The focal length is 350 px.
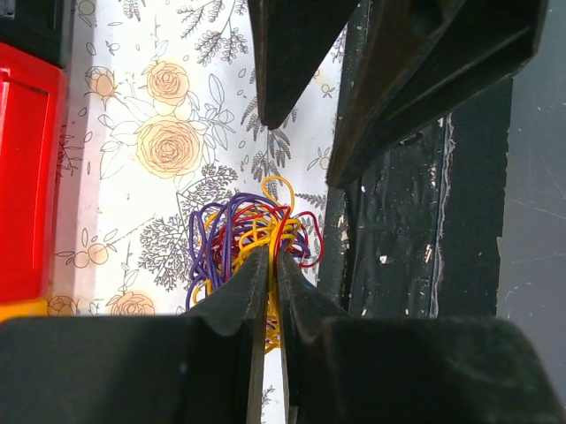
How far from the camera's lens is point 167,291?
0.216m

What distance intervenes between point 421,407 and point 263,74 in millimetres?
130

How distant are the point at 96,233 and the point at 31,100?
0.080m

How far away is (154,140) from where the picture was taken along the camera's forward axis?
0.217m

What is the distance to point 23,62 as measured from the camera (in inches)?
6.47

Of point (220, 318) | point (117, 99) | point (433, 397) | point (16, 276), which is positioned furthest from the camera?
point (117, 99)

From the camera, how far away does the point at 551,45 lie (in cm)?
27.8

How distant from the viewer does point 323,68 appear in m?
0.240

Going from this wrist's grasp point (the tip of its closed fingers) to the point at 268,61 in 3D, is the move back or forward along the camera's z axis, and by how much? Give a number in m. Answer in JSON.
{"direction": "back", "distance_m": 0.018}

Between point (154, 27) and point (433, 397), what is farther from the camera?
point (154, 27)

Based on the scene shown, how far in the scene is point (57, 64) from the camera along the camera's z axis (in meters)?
0.179

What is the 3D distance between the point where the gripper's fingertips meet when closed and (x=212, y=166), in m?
0.097

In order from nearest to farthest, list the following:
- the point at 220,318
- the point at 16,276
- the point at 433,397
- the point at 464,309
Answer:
the point at 433,397
the point at 220,318
the point at 16,276
the point at 464,309

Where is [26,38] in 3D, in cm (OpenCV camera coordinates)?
(-12.0, -8.6, 16.6)

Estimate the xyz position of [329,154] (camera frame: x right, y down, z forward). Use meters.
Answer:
(0.037, -0.042, 0.239)

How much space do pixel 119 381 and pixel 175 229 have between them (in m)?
0.194

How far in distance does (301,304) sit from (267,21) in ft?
0.311

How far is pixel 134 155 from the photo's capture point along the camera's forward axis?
0.703 ft

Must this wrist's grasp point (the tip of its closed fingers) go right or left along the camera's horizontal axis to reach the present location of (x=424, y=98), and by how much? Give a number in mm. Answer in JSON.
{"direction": "right", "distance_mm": 55}

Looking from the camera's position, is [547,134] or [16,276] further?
[547,134]

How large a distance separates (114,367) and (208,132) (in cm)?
20.6

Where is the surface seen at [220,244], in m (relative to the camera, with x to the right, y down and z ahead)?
(-0.025, 0.013, 0.158)

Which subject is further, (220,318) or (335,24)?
(335,24)

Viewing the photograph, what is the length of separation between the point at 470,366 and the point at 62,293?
22.8 centimetres

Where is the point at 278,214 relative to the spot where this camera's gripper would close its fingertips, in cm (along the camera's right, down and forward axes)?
(0.2, -1.8, 1.6)

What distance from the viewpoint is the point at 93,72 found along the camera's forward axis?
0.211 meters

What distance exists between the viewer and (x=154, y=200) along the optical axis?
0.216 metres
